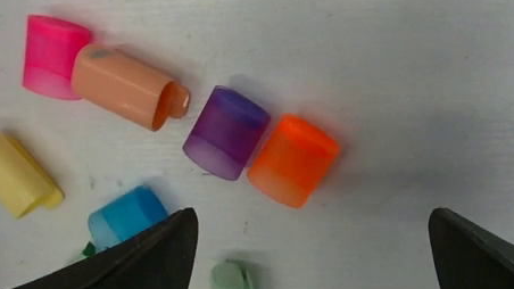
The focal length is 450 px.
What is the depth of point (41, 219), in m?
0.225
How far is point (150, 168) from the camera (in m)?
0.203
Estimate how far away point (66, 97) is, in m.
0.188
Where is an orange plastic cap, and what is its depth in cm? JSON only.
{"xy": [298, 154], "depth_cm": 17.2}
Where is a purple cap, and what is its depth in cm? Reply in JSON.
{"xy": [222, 140], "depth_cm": 17.6}
